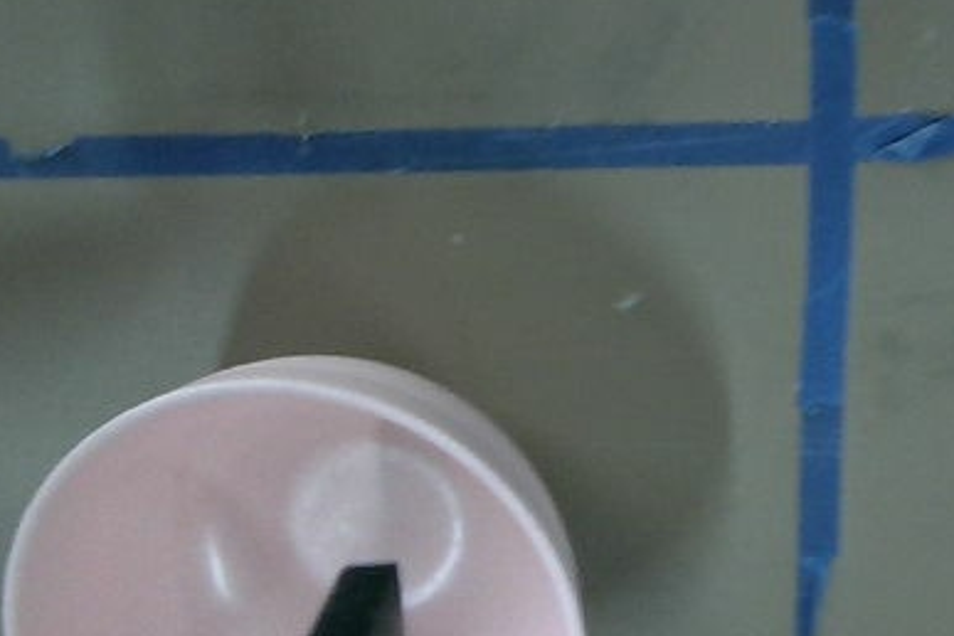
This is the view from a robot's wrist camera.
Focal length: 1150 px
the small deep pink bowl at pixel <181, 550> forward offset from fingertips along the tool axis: 10.4 cm.
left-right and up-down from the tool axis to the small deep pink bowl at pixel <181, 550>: Left 11.5 cm, down 3.9 cm.
